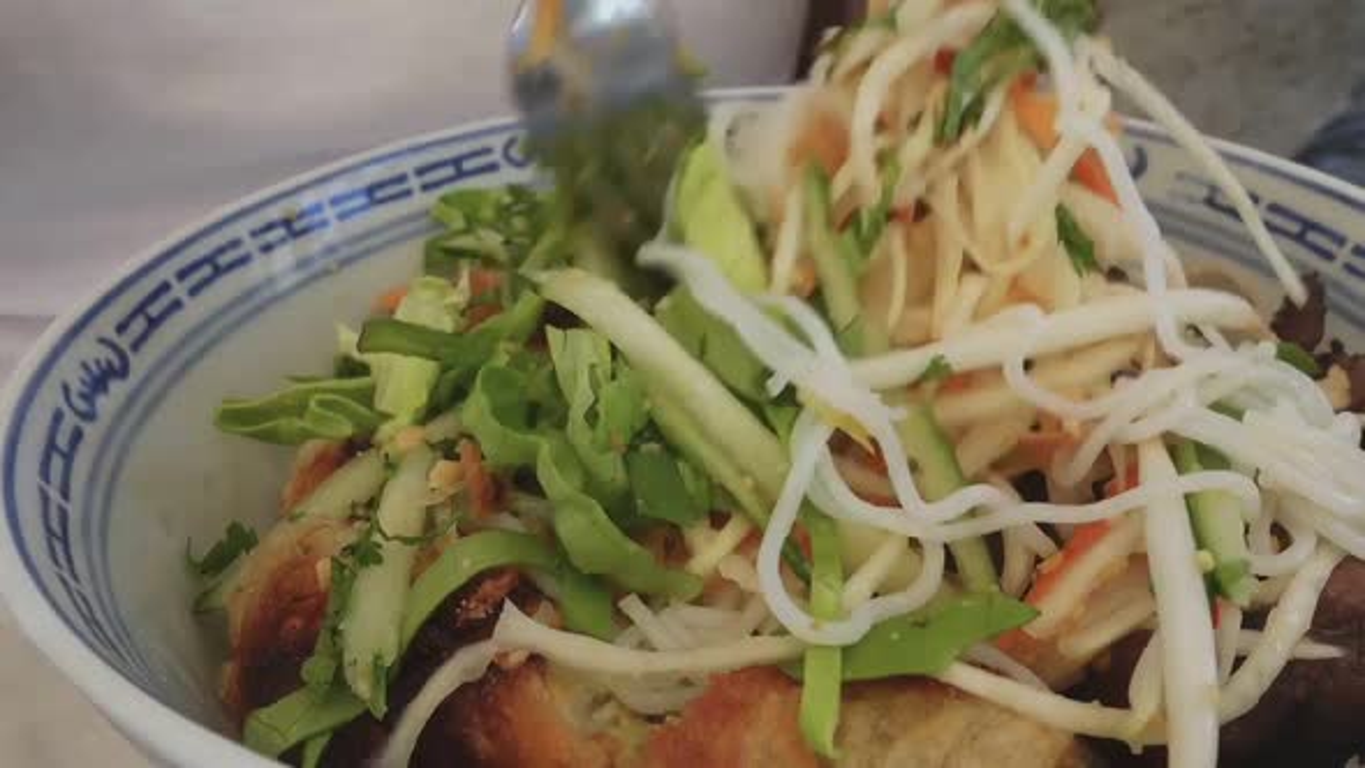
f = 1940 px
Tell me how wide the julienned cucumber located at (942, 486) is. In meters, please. About 0.006 meters.
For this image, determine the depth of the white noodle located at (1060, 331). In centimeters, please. 25.6 centimeters or so.
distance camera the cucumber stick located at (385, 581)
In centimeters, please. It's roughly 25.6 centimeters from the lens.
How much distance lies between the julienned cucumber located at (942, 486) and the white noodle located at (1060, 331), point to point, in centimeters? ~2.6 centimeters
